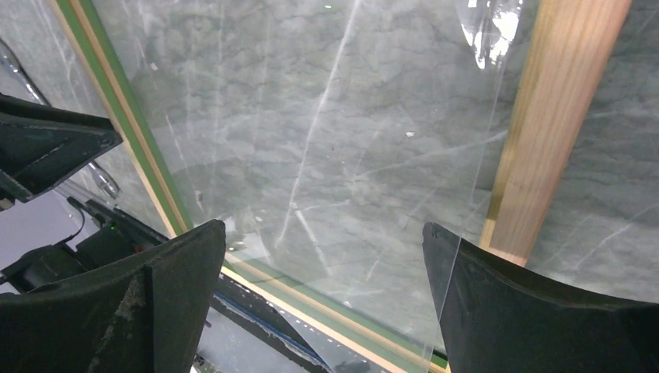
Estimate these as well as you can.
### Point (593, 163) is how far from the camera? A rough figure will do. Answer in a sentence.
Point (593, 163) is at a depth of 0.13 meters.

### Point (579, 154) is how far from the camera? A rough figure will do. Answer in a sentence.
Point (579, 154) is at a depth of 0.13 meters.

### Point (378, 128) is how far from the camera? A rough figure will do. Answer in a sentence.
Point (378, 128) is at a depth of 0.17 meters.

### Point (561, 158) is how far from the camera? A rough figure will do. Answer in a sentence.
Point (561, 158) is at a depth of 0.12 meters.

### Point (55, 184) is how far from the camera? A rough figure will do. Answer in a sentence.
Point (55, 184) is at a depth of 0.28 meters.

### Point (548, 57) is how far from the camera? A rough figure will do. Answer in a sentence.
Point (548, 57) is at a depth of 0.10 meters.

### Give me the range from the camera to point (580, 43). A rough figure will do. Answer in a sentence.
The scene depth at point (580, 43) is 0.10 meters.

